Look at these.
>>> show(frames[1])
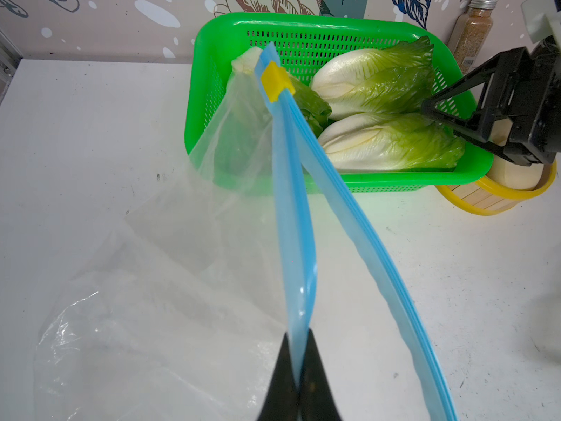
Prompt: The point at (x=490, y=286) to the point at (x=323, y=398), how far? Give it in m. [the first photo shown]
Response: The distance separating the point at (x=490, y=286) and the point at (x=323, y=398) is roughly 0.384 m.

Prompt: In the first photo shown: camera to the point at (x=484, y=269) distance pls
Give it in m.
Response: The distance between the lens and the point at (x=484, y=269) is 0.324 m.

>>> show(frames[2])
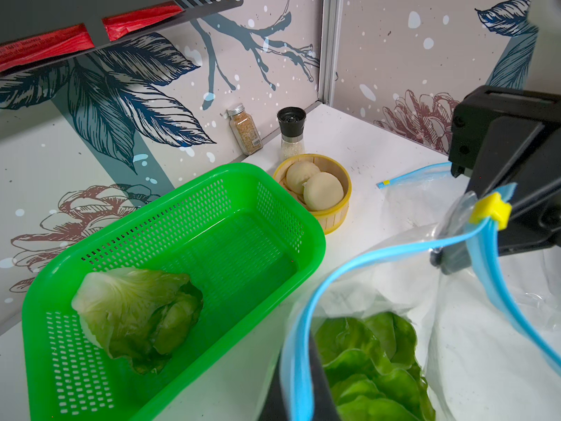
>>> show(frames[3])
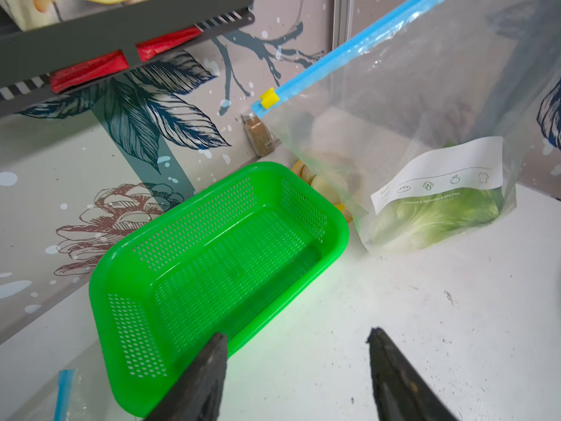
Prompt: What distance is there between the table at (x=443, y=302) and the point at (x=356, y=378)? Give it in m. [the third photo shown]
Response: distance from the table at (x=443, y=302) to the point at (x=356, y=378) is roughly 0.192 m

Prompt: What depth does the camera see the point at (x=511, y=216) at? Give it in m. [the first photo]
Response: The point at (x=511, y=216) appears at a camera distance of 0.358 m.

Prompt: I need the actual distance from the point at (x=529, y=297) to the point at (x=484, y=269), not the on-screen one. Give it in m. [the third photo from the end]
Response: The actual distance between the point at (x=529, y=297) and the point at (x=484, y=269) is close to 0.067 m.

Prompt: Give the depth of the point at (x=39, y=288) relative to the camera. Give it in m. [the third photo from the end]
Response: The distance from the camera to the point at (x=39, y=288) is 0.290 m.

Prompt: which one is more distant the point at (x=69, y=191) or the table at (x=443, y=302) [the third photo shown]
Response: Ranking the point at (x=69, y=191) and the table at (x=443, y=302) by depth, the farther comes out as the point at (x=69, y=191).

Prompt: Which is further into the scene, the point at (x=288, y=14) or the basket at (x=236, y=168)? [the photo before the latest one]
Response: When the point at (x=288, y=14) and the basket at (x=236, y=168) are compared by camera distance, the farther is the point at (x=288, y=14).

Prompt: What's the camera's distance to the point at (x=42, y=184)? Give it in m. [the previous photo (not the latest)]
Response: The distance from the camera to the point at (x=42, y=184) is 0.404 m.

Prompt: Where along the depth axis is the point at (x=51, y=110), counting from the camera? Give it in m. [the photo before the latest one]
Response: The camera sees the point at (x=51, y=110) at a depth of 0.373 m.

